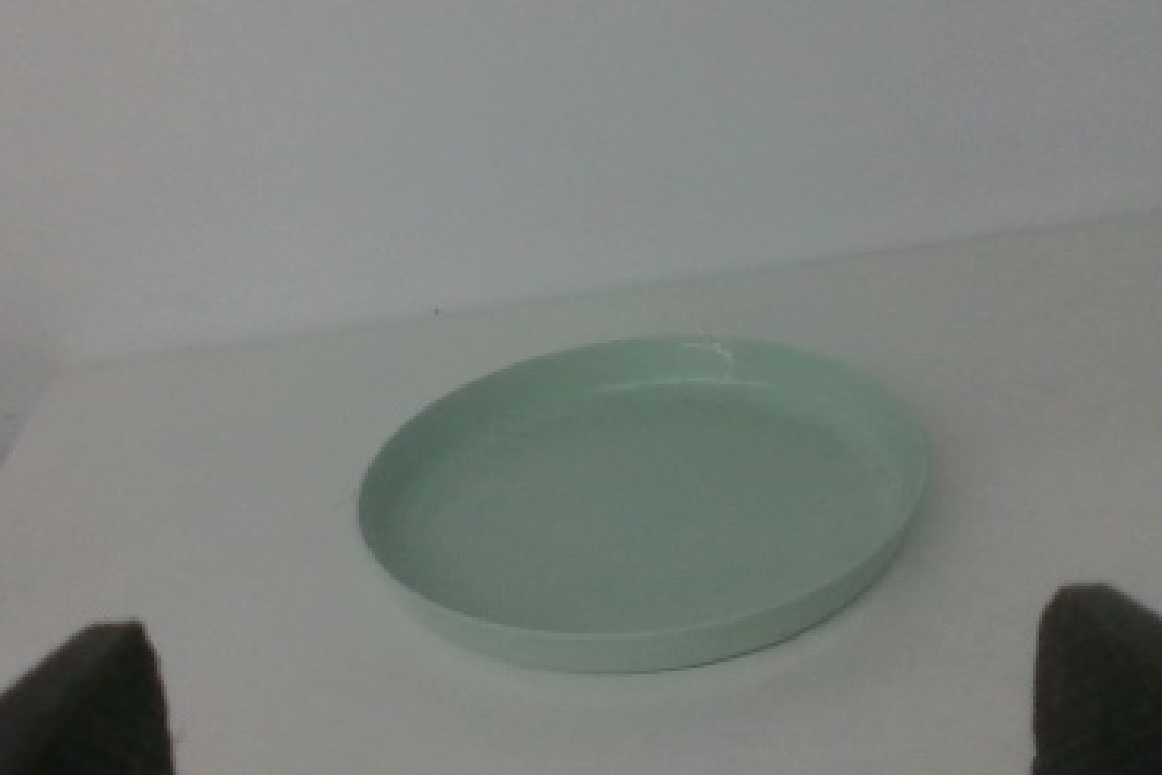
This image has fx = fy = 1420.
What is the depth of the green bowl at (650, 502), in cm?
44.8
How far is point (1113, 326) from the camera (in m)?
0.539
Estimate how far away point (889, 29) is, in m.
0.588
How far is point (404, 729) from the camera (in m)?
0.380
